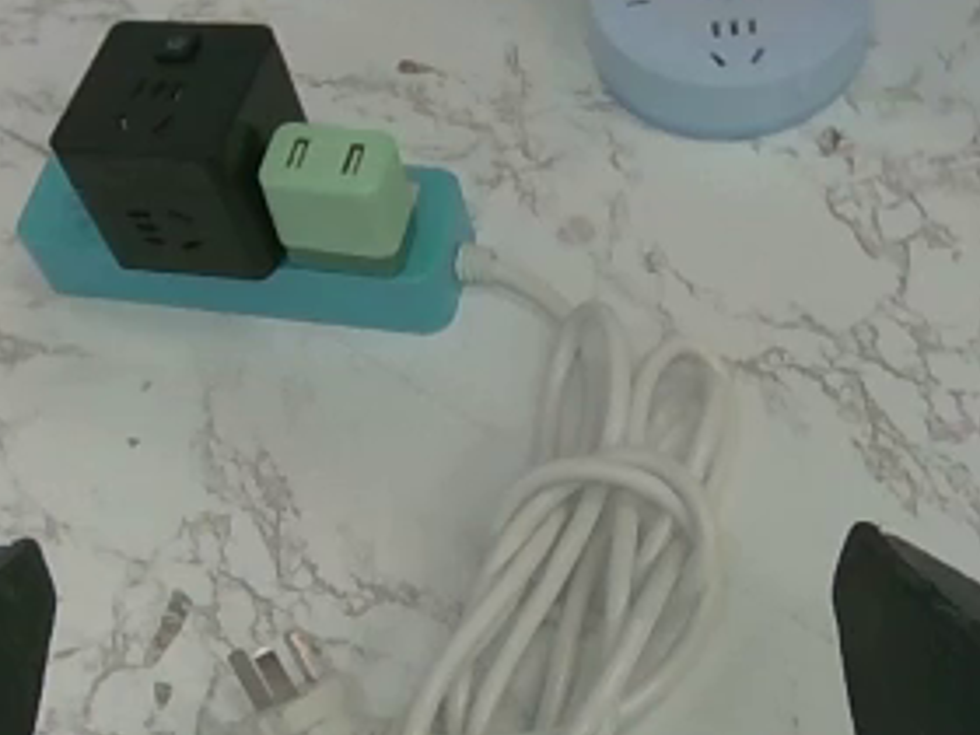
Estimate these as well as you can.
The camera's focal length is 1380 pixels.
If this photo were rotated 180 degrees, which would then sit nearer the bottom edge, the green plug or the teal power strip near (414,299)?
the green plug

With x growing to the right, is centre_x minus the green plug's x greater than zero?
yes

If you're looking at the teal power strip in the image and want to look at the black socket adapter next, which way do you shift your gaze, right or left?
left

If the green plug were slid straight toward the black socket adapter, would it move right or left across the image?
left

